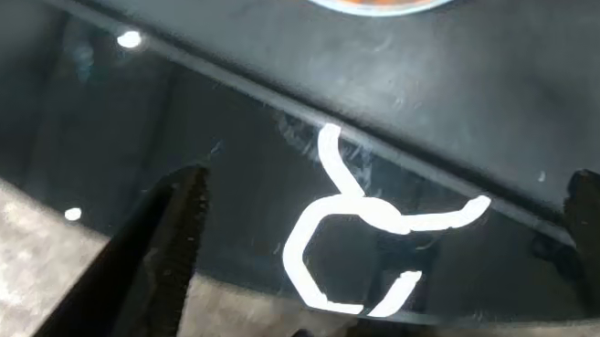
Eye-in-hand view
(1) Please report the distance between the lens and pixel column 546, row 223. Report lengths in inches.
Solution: About 9.7 in from the camera.
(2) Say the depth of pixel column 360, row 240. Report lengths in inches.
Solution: 10.9 in.
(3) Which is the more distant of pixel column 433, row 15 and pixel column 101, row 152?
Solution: It's pixel column 101, row 152.
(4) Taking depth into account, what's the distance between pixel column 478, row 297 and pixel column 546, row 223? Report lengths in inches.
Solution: About 1.9 in.
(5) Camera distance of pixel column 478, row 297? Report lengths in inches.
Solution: That's 10.4 in.
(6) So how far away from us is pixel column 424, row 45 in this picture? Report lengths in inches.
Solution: 9.9 in from the camera.
